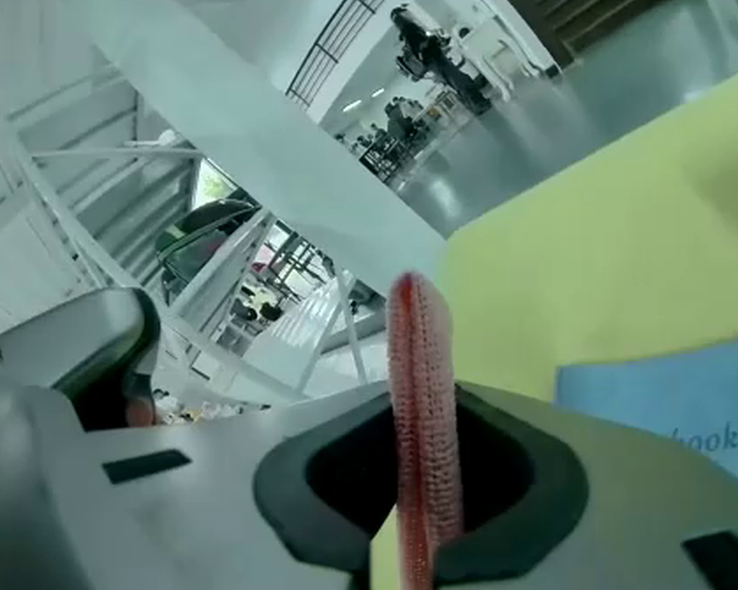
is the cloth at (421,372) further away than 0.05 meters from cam yes
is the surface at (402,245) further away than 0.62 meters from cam yes
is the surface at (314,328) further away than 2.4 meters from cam no
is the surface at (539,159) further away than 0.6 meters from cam yes
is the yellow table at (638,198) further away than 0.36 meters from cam no
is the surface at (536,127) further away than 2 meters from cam no
